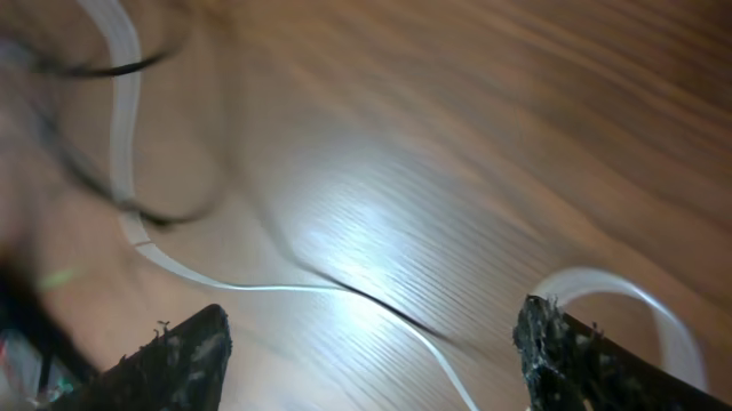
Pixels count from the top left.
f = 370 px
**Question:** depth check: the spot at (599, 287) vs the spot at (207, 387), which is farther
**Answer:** The spot at (599, 287).

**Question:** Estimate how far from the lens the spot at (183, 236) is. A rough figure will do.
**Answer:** 12 inches.

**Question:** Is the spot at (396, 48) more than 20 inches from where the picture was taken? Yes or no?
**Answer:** No.

